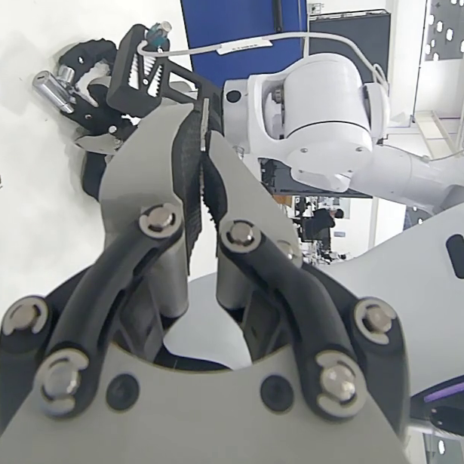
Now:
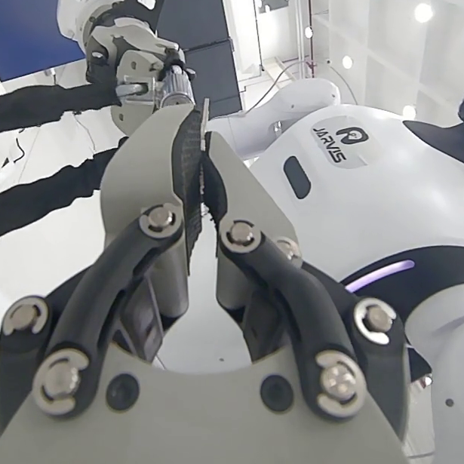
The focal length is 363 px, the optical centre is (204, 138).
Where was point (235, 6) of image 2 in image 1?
[398, 48]
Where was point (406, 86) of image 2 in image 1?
out of view
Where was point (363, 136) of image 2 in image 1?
out of view
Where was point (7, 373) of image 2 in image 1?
on the gripper
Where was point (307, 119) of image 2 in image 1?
out of view
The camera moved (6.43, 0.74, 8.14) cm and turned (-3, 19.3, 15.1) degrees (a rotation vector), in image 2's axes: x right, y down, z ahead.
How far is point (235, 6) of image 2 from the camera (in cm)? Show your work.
Same point in image 1: (398, 48)
Lens distortion: small
With the camera's turn undone = (398, 48) rotated by (3, -19.3, -15.1) degrees = (235, 9)
Parallax in y = 9 − 6 = 3 px, too small to triangulate
Depth by eye ≈ 654.2 cm
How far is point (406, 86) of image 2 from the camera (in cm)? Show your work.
Same point in image 1: out of view, so can't triangulate
Depth by eye ≈ 505.8 cm
